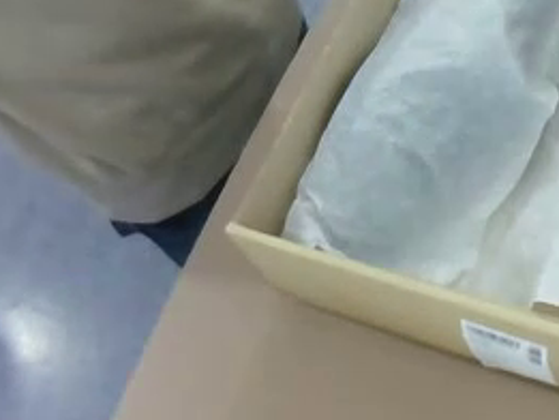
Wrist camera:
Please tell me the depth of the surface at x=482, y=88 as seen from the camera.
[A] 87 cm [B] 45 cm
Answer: B
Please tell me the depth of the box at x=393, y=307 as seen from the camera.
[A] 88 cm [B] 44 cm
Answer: B
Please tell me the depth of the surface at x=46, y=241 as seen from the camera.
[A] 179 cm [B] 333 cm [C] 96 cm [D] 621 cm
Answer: A
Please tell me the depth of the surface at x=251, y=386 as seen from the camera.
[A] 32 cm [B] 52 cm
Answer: B
